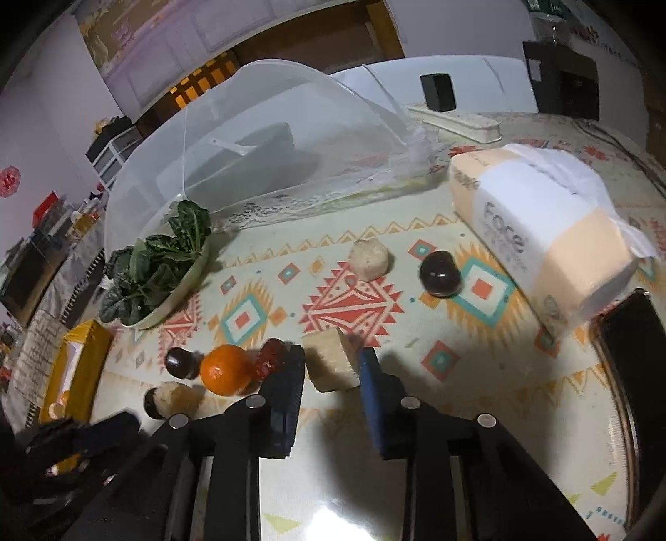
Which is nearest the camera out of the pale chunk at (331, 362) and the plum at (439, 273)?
the pale chunk
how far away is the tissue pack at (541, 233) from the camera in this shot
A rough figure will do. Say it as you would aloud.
four inches
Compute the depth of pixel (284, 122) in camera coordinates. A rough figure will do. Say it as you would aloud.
ten inches
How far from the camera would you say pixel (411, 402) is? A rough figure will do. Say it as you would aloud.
three inches
